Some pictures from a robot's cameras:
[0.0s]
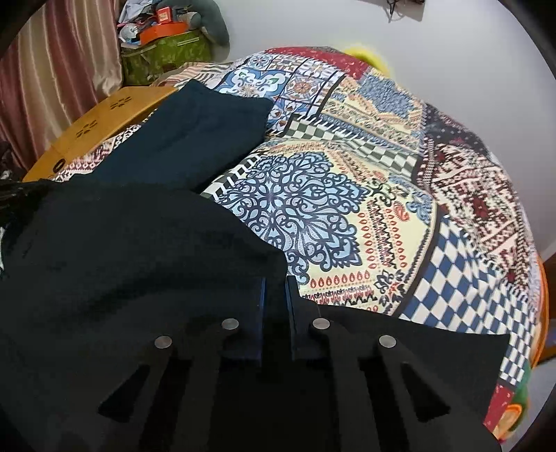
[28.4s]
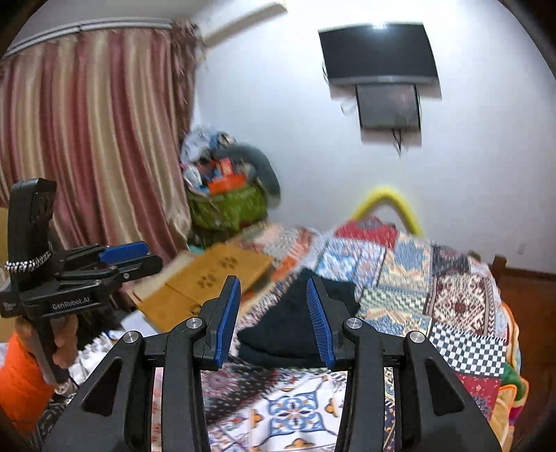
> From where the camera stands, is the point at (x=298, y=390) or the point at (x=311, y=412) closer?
The point at (x=311, y=412)
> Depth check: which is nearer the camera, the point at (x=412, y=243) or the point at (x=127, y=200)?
The point at (x=412, y=243)
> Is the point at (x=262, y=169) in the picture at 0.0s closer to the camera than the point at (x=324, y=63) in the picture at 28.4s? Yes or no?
Yes
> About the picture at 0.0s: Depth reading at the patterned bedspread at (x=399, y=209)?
15.4 centimeters
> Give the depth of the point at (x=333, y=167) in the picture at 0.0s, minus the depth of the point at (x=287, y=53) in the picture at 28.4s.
-99.9 centimeters
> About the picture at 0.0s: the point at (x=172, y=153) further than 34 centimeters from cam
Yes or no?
No
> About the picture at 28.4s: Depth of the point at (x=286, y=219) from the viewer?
183.8 centimeters
